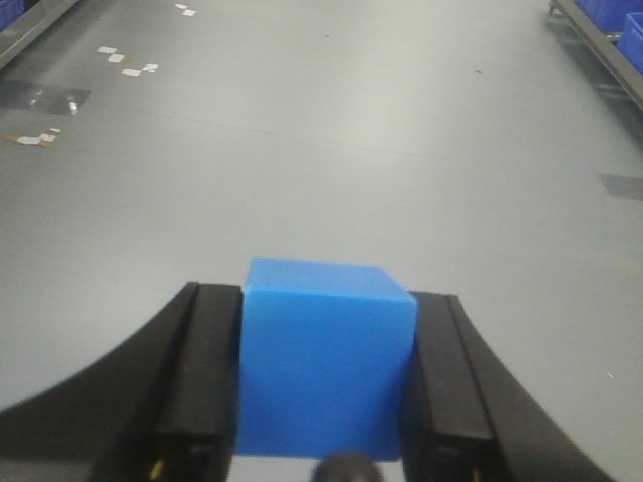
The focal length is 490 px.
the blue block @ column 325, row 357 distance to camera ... 0.3 ft
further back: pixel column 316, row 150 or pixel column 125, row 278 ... pixel column 316, row 150
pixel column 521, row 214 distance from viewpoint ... 5.4 ft
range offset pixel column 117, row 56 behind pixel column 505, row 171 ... 1.1 ft
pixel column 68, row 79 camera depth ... 6.6 ft
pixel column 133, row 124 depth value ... 5.5 ft
